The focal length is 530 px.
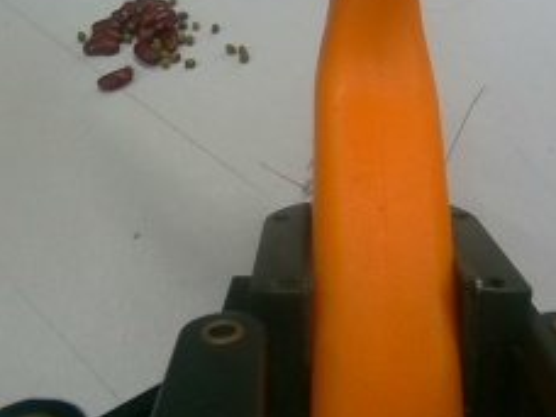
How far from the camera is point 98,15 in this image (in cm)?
29.3

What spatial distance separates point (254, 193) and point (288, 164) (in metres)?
0.020

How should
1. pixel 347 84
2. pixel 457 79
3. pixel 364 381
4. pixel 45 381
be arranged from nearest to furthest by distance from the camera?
pixel 364 381 → pixel 347 84 → pixel 45 381 → pixel 457 79

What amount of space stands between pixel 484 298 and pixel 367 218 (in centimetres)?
2.3

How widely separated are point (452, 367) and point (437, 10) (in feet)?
0.797

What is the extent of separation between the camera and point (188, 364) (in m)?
0.065

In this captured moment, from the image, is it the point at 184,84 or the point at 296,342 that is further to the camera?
the point at 184,84

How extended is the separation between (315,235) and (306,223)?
0.014 meters

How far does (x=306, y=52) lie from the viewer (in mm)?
265

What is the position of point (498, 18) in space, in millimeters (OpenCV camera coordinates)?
(115, -99, 267)

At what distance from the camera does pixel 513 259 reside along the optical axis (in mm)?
195

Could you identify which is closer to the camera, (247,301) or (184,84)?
(247,301)

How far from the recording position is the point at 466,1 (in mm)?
276

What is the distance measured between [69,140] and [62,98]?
1.07 inches

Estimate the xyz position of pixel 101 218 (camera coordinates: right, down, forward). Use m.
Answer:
(-0.072, 0.004, 0.223)

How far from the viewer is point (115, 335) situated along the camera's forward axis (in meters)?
0.195

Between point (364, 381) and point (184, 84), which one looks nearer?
point (364, 381)

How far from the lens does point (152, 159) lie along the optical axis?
0.237 m

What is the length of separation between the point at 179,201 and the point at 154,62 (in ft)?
0.273

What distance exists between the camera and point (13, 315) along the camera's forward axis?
20.3 centimetres

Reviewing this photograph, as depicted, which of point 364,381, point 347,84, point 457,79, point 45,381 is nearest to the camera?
point 364,381

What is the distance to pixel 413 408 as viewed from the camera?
73 mm

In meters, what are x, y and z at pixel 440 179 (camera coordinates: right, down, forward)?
(0.028, -0.005, 0.089)
